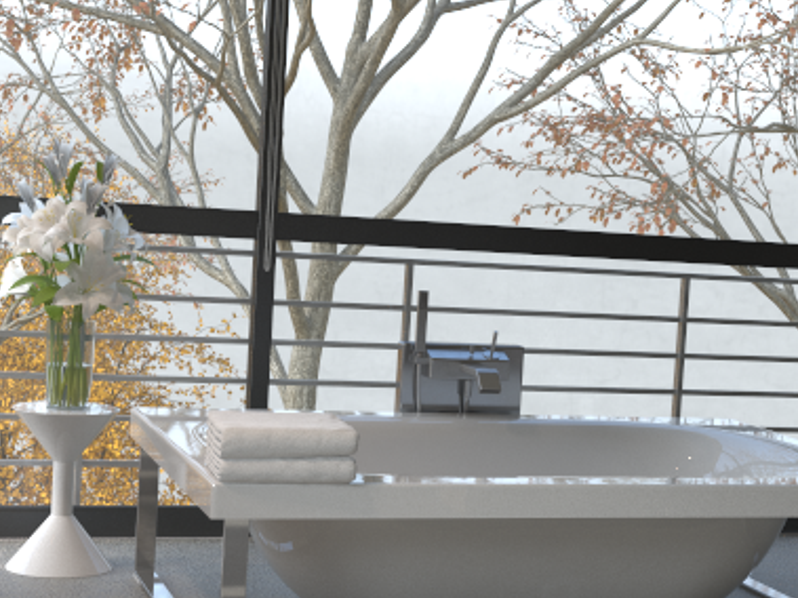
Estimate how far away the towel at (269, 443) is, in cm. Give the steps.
Edges: (202, 445), (356, 448)
Physical size ≈ 36.2 cm
Size in pixels = √((356 − 202)² + (448 − 445)²) = 154 px
Focal length ≈ 1870 px
Distance from the camera = focal length × physical size / size in pixels = 1870 × 36.2 / 154 = 439.6 cm
